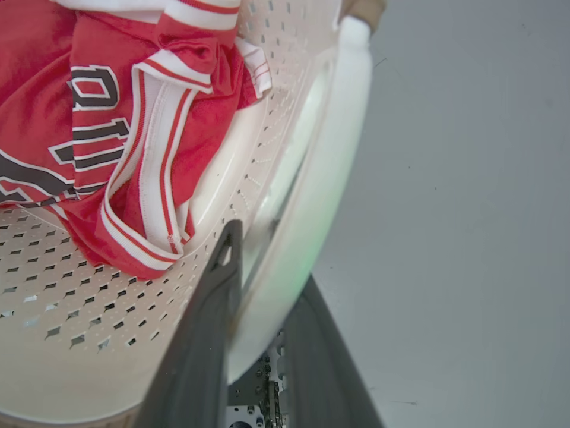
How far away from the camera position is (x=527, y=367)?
1.464ft

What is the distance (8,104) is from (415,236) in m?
0.438

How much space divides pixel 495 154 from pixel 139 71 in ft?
1.439

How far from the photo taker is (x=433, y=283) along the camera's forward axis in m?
0.421

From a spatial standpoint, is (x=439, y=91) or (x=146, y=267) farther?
(x=439, y=91)

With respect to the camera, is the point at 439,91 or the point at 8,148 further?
the point at 439,91

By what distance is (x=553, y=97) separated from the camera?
0.412m

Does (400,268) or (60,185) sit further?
(400,268)

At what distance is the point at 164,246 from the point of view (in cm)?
21.6

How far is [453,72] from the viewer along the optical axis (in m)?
0.400

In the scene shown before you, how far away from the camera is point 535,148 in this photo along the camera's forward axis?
41.7 cm

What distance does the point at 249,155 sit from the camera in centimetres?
23.9

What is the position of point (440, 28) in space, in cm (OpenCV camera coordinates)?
(20.0, -24.0, 39.2)

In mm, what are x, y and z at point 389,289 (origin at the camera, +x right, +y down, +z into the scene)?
(139, 102, 414)

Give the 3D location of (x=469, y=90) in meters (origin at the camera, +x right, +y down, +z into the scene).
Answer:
(0.240, -0.162, 0.403)

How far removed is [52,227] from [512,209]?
53.1 cm

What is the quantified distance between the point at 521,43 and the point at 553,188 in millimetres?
196

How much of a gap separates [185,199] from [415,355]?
0.390 metres

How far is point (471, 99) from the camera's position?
404 millimetres

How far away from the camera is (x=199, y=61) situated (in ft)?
0.629

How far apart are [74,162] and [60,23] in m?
0.093
